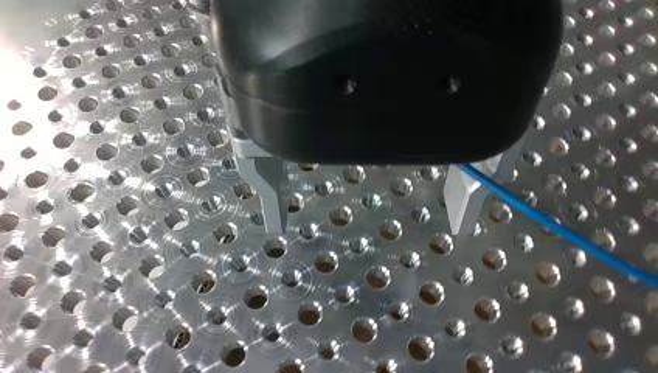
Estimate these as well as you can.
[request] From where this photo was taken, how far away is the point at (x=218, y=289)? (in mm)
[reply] 171 mm.
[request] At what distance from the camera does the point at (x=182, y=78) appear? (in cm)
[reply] 21.6 cm.
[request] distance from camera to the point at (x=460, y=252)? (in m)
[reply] 0.180 m.
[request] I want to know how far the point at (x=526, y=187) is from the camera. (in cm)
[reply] 19.5 cm.
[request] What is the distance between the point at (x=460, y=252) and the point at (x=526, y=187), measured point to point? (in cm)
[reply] 4.3 cm.
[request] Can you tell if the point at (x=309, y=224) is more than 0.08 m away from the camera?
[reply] Yes.
